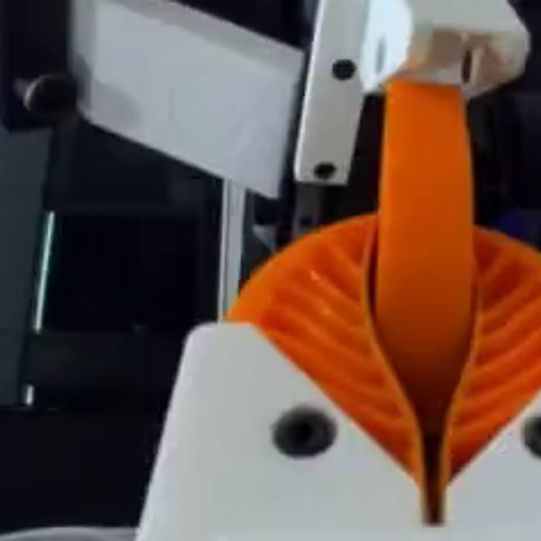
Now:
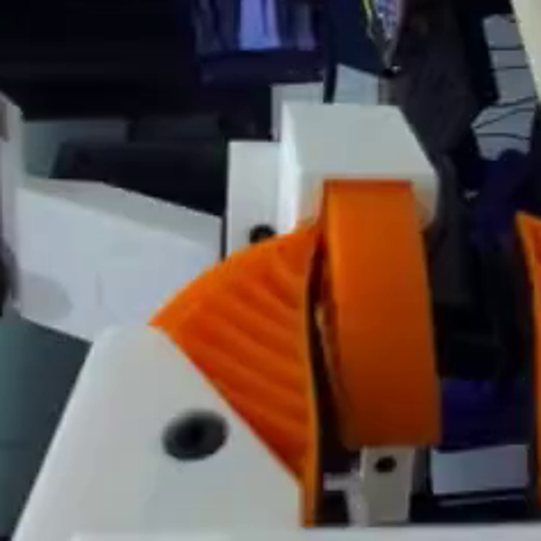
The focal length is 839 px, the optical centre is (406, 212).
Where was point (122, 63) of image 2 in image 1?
out of view
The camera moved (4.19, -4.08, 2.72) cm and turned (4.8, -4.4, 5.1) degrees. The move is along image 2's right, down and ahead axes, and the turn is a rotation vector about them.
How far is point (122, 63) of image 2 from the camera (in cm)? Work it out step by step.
Same point in image 1: out of view, so can't triangulate
Estimated depth: about 275.9 cm
